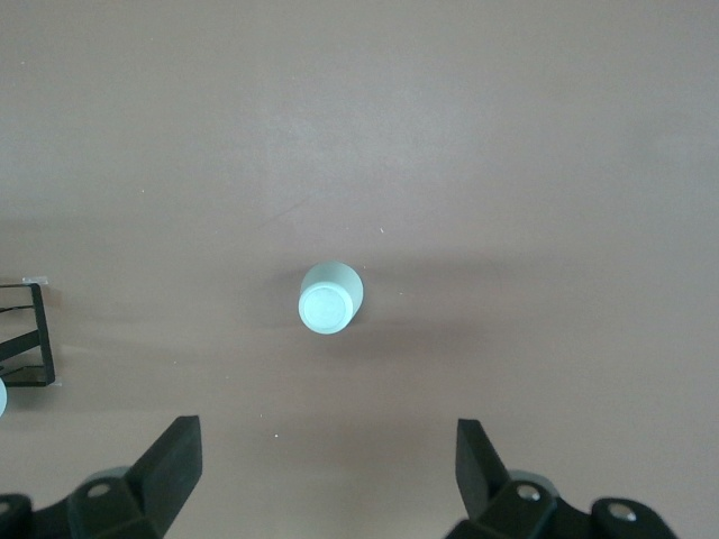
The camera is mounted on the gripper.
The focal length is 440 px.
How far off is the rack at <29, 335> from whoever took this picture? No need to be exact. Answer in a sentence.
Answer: The distance between the camera and the rack at <29, 335> comes out to 52 cm.
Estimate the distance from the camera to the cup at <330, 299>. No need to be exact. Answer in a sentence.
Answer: Along the camera's viewing axis, the cup at <330, 299> is 44 cm out.
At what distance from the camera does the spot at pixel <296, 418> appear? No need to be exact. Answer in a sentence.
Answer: The estimated depth of the spot at pixel <296, 418> from the camera is 56 cm.
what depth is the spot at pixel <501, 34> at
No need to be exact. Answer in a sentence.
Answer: From the lens, the spot at pixel <501, 34> is about 48 cm away.
